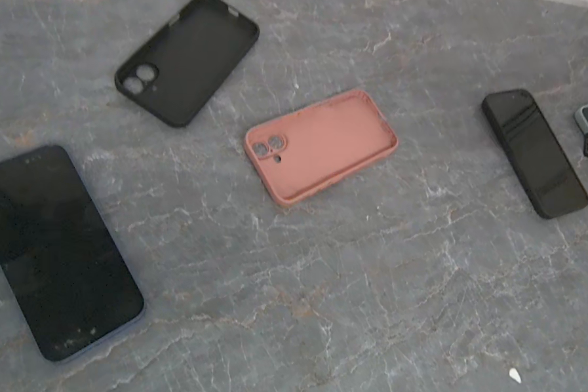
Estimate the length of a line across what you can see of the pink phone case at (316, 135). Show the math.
True size ≈ 7.8 cm
Edge pixels: (302, 108), (339, 180)
Size in pixels = sqrt((339 - 302)^2 + (180 - 108)^2) = 81 px
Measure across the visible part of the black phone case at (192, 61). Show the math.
True size ≈ 7.8 cm
Edge pixels: (157, 31), (220, 85)
Size in pixels = sqrt((220 - 157)^2 + (85 - 31)^2) = 83 px
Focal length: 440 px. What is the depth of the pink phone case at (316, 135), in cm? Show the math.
Depth = focal length * true size / size in pixels = 440 * 7.8 / 81 = 42.4 cm
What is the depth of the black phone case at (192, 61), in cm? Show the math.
Depth = focal length * true size / size in pixels = 440 * 7.8 / 83 = 41.3 cm
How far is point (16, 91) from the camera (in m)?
0.360
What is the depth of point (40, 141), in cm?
34.9
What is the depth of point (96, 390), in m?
0.292
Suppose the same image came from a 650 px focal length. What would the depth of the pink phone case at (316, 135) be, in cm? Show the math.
Depth = focal length * true size / size in pixels = 650 * 7.8 / 81 = 62.6 cm
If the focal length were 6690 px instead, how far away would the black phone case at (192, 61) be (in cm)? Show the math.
Depth = focal length * true size / size in pixels = 6690 * 7.8 / 83 = 628.7 cm
